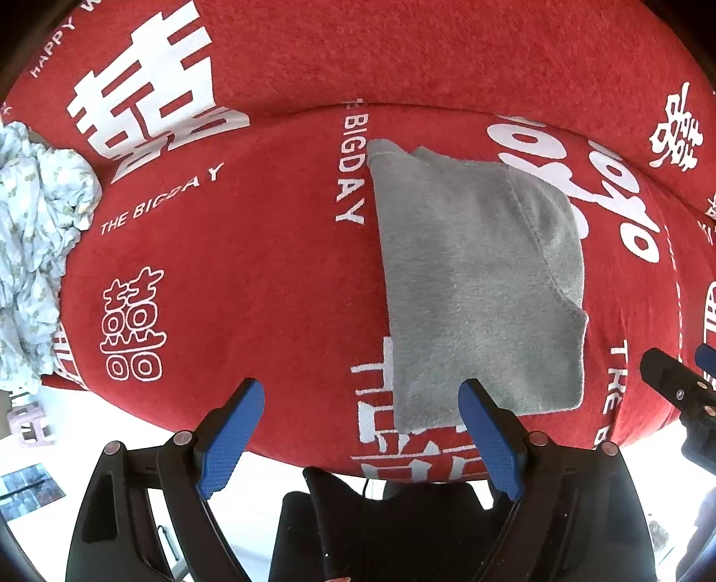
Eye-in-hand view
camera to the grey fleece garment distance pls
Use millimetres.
243 millimeters.

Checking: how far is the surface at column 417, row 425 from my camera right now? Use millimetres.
243 millimeters.

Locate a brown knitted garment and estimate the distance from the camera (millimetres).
Not visible.

